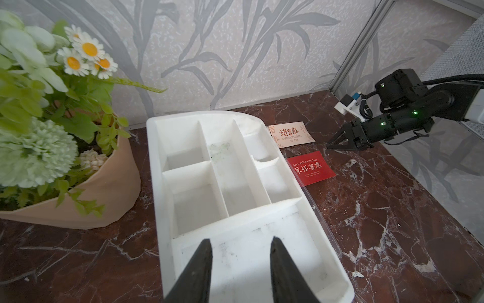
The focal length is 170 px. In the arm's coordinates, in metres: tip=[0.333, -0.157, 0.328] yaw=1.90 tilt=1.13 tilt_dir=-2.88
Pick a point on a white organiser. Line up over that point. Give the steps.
White organiser: at (229, 196)
Where the gripper would land: (225, 267)
Gap right in the image ~ 0.001 m
Gap up in the image ~ 0.075 m
Image right, in the arm's axes = (cos(yaw), sin(yaw)) = (cos(1.90), sin(1.90)) = (-0.323, 0.946)
Image up, in the arm's axes = (-sin(yaw), cos(yaw)) = (-0.946, -0.323)
Move = gap right * image right + gap up * image up = 0.001 * (-0.323, 0.946) + 0.075 * (-0.946, -0.323) = (-0.071, -0.023) m
Goal = tip + move = (0.333, -0.157) + (-0.071, -0.023) = (0.262, -0.180) m
Length of the move = sqrt((-0.071)**2 + (-0.023)**2) = 0.075 m
Already lined up (within 0.02 m)? 0.075 >= 0.02, so no
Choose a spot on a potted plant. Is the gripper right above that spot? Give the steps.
Potted plant: at (48, 179)
Where the gripper would land: (225, 267)
Gap right in the image ~ -0.185 m
Gap up in the image ~ 0.064 m
Image right, in the arm's axes = (cos(yaw), sin(yaw)) = (cos(1.90), sin(1.90)) = (-0.323, 0.946)
Image up, in the arm's axes = (-sin(yaw), cos(yaw)) = (-0.946, -0.323)
Move = gap right * image right + gap up * image up = -0.185 * (-0.323, 0.946) + 0.064 * (-0.946, -0.323) = (-0.001, -0.196) m
Goal = tip + move = (0.333, -0.157) + (-0.001, -0.196) = (0.332, -0.353) m
Length of the move = sqrt((-0.001)**2 + (-0.196)**2) = 0.196 m
Lined up (within 0.02 m)? 0.196 >= 0.02, so no
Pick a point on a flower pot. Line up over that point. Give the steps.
Flower pot: at (113, 186)
Where the gripper would land: (225, 267)
Gap right in the image ~ -0.190 m
Gap up in the image ~ 0.111 m
Image right, in the arm's axes = (cos(yaw), sin(yaw)) = (cos(1.90), sin(1.90)) = (-0.323, 0.946)
Image up, in the arm's axes = (-sin(yaw), cos(yaw)) = (-0.946, -0.323)
Move = gap right * image right + gap up * image up = -0.190 * (-0.323, 0.946) + 0.111 * (-0.946, -0.323) = (-0.044, -0.216) m
Goal = tip + move = (0.333, -0.157) + (-0.044, -0.216) = (0.289, -0.373) m
Length of the move = sqrt((-0.044)**2 + (-0.216)**2) = 0.220 m
Already lined up (within 0.02 m)? 0.220 >= 0.02, so no
